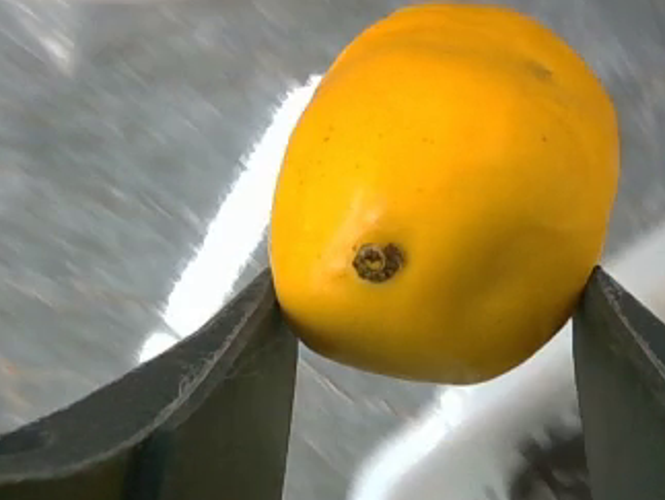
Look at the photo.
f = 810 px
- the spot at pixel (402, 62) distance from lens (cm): 12.7
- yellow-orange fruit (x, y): (441, 188)
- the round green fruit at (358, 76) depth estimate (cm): No round green fruit in this image
